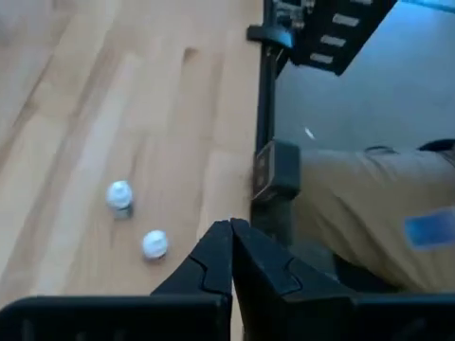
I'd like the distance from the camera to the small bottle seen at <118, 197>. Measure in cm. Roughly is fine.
About 23 cm.
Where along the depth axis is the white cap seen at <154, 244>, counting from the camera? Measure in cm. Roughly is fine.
About 22 cm.
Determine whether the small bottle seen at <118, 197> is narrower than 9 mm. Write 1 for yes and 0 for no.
0
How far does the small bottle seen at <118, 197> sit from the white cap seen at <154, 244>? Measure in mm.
About 45 mm.
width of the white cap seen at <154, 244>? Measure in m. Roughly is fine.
roughly 0.02 m
